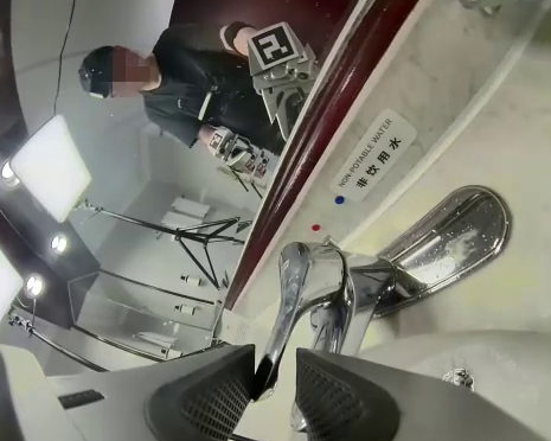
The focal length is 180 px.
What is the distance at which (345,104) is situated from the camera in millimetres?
137

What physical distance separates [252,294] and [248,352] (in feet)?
1.141

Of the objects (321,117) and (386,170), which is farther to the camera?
(386,170)

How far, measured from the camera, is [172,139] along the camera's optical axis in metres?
1.565

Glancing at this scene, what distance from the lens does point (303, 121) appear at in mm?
157

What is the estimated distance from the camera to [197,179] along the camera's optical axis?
1828 mm

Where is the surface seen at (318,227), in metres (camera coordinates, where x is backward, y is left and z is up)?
(-0.238, -0.057, -0.008)

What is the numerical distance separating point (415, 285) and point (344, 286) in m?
0.069

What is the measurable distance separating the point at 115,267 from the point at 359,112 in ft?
5.749

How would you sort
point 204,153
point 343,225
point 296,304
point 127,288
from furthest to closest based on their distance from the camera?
point 204,153 > point 127,288 > point 343,225 > point 296,304

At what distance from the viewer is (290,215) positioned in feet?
0.741

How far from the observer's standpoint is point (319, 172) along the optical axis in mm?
185

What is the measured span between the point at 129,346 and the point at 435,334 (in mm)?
1558

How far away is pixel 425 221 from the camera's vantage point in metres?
0.139

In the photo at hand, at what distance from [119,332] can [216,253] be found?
3.416 feet

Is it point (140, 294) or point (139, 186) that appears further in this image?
point (139, 186)

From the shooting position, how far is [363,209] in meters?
0.208

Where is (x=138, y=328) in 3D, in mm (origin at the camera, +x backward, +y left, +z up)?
(-997, 1055, -771)

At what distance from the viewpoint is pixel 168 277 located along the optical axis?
1.263 m

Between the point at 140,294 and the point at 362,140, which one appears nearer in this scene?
the point at 362,140

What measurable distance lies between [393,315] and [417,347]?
3.8 centimetres

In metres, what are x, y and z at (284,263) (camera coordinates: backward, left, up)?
(-0.133, -0.007, -0.033)

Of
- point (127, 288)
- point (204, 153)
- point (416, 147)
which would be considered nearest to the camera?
point (416, 147)
